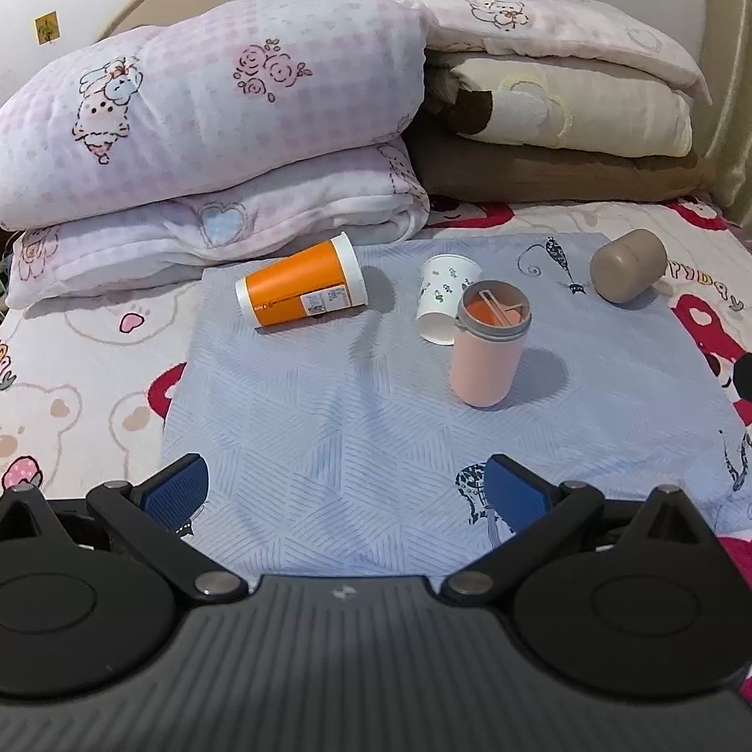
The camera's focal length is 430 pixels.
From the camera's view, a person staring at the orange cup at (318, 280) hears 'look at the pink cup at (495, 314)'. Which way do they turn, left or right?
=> right
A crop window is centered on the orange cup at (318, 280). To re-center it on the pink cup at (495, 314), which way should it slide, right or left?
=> right
